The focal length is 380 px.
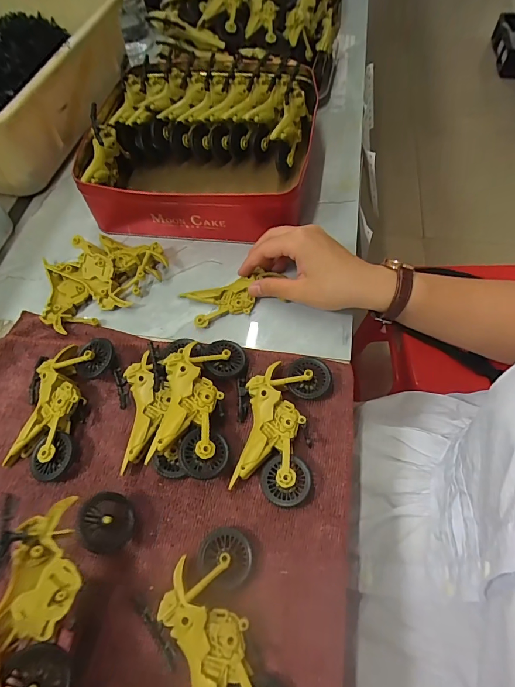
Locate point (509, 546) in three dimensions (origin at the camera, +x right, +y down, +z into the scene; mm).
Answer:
(127, 102, 192)

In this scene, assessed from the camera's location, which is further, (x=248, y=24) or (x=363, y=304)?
(x=248, y=24)

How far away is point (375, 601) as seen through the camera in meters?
0.33

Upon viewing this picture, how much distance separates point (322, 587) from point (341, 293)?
223 mm

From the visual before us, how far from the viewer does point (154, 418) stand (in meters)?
0.31

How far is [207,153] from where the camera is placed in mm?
469

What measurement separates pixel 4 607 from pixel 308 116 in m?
0.54

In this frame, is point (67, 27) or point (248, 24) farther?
point (67, 27)

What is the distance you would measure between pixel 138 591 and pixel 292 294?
0.839ft

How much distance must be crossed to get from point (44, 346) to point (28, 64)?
17.10 inches

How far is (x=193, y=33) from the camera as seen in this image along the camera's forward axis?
48.3cm

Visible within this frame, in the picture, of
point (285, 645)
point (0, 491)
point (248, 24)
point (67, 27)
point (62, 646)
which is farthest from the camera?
point (67, 27)

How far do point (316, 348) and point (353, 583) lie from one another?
0.709 ft

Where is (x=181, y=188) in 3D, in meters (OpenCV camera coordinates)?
(-0.098, -0.200, 0.491)

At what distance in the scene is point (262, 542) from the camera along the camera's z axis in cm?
27.3

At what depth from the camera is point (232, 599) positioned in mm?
257

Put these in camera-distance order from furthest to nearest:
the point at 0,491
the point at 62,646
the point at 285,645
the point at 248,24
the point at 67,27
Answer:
the point at 67,27
the point at 248,24
the point at 0,491
the point at 285,645
the point at 62,646

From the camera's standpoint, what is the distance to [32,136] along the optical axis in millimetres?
416

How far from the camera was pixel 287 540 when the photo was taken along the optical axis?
0.895 feet

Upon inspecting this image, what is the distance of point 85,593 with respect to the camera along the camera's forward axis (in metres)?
0.26

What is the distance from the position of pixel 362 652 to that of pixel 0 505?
1.047 feet

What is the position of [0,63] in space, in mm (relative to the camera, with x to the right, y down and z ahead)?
(-344, -375, 510)

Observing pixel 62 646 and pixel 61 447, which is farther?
pixel 61 447
